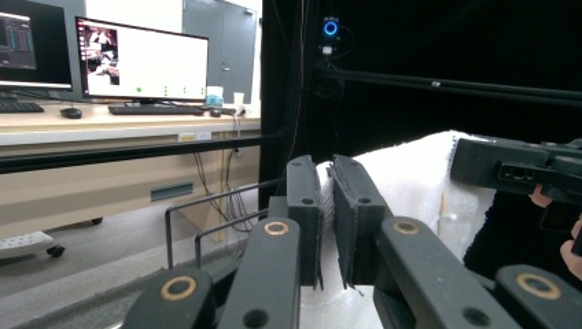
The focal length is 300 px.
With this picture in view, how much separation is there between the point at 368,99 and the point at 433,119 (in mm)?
301

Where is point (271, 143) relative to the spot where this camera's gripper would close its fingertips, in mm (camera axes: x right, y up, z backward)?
(-105, 108, -1281)

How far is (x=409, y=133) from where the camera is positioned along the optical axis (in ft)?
3.93

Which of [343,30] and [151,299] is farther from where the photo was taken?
[343,30]

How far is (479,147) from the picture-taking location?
0.511 feet

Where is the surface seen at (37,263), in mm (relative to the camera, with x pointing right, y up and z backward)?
(-1225, -480, -1427)

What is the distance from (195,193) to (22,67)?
910 mm

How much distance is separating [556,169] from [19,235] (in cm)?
152.2

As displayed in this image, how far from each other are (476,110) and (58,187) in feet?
5.14

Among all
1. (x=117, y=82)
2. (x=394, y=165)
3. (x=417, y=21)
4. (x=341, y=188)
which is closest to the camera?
(x=341, y=188)

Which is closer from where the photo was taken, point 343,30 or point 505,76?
point 505,76

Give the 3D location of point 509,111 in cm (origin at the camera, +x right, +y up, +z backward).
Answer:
(69.3, 16.8, -93.7)

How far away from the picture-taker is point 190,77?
1683 millimetres

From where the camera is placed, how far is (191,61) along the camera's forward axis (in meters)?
1.66

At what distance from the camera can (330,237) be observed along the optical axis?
95 mm

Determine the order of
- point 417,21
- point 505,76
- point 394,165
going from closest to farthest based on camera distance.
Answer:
point 394,165, point 505,76, point 417,21

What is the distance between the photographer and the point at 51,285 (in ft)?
4.28

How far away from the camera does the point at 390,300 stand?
6.9 centimetres

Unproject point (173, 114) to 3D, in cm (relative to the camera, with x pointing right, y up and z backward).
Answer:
(-59.8, 25.6, -150.9)

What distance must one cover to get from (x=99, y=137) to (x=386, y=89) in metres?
1.16

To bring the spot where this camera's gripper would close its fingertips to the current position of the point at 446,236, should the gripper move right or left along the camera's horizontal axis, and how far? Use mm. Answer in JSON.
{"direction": "right", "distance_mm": 81}

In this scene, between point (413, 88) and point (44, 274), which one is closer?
point (413, 88)

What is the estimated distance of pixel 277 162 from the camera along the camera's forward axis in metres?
1.51

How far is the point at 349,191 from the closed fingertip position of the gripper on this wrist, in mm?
29

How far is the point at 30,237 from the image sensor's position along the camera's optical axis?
1.44 metres

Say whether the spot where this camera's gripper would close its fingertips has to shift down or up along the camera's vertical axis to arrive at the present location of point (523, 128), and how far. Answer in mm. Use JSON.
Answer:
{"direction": "up", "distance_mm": 121}

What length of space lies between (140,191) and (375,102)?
3.731ft
